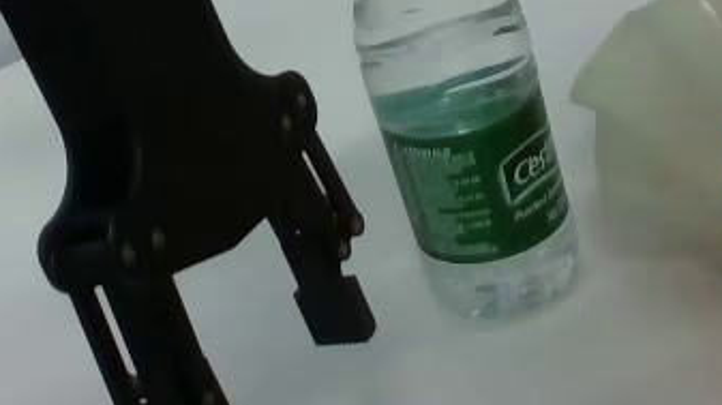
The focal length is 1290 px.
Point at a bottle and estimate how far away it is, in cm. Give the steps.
Location: (444, 46)
Edge pixels: (371, 96), (529, 51)
Apparent size = √((529 - 371)² + (96 - 51)²) = 164 px
Physical size ≈ 5.6 cm
Depth = focal length · physical size / apparent size = 1290 · 5.6 / 164 = 44.0 cm
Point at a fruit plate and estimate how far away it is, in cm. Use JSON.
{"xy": [673, 78], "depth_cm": 52.1}
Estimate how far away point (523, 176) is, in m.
0.451
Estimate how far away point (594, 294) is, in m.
0.476
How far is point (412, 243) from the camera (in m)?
0.542
